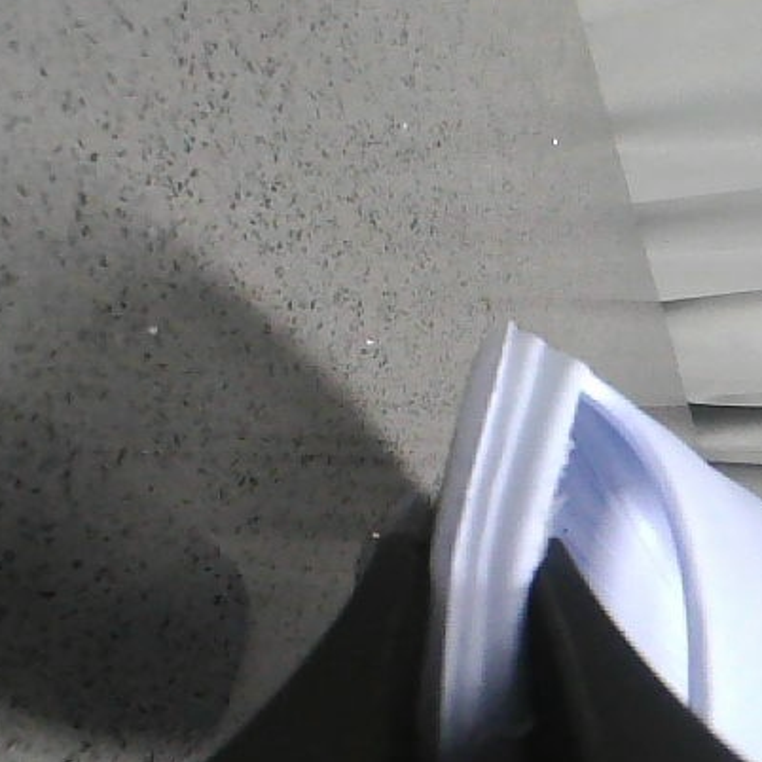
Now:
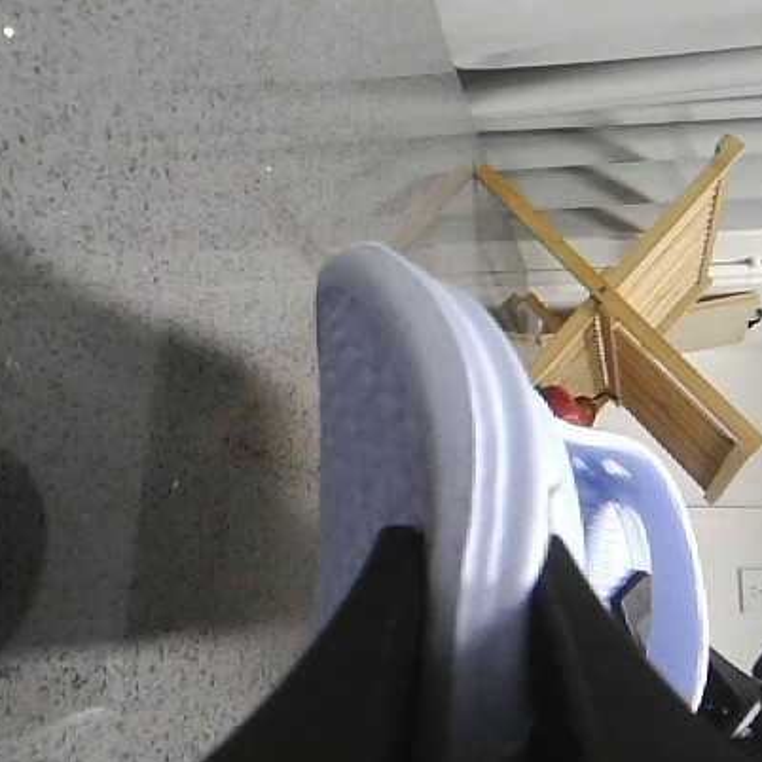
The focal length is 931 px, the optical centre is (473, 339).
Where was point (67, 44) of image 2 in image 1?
[403, 425]
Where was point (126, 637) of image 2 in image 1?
out of view
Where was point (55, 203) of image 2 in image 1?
hidden
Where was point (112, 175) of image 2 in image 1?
hidden
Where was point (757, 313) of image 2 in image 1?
out of view
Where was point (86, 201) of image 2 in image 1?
hidden
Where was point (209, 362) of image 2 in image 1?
hidden
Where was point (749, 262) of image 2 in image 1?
out of view
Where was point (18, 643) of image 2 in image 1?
out of view
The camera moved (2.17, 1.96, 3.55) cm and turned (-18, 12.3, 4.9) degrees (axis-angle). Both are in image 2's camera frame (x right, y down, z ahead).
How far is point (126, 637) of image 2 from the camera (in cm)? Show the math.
Same point in image 1: out of view, so can't triangulate
Estimated depth ≈ 29.5 cm
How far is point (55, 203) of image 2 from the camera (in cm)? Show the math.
Same point in image 1: hidden, so can't triangulate
Estimated depth ≈ 26.2 cm
